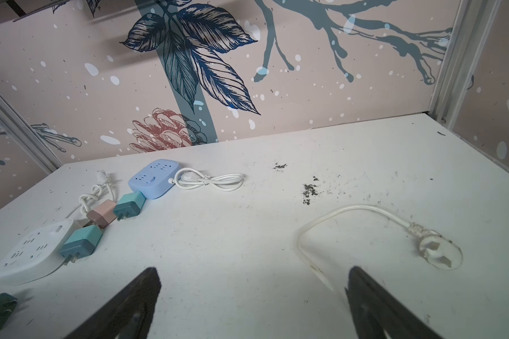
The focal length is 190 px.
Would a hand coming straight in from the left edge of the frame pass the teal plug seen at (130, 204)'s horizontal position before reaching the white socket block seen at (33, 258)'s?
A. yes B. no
B
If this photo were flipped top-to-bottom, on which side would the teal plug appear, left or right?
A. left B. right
A
